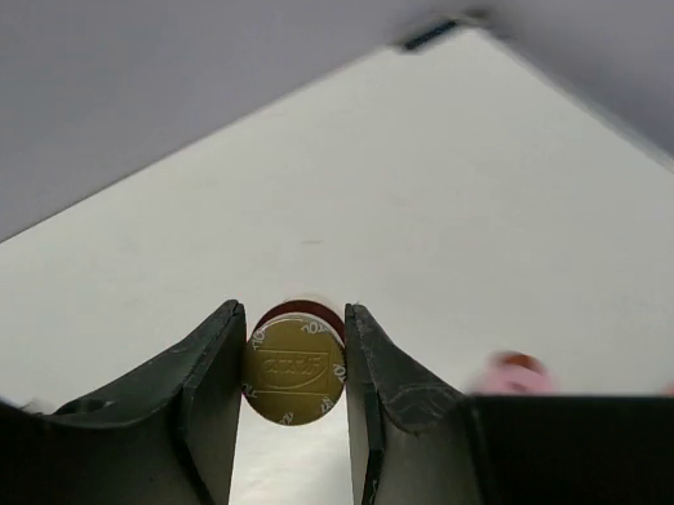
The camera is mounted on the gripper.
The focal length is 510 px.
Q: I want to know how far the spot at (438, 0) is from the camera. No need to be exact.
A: About 29 in.
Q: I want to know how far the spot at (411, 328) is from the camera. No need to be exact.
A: About 20 in.
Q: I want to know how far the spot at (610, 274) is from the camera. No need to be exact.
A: About 21 in.
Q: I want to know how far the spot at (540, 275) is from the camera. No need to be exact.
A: About 21 in.
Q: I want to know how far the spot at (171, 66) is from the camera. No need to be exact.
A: About 22 in.
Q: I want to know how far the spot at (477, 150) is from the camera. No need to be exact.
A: About 24 in.
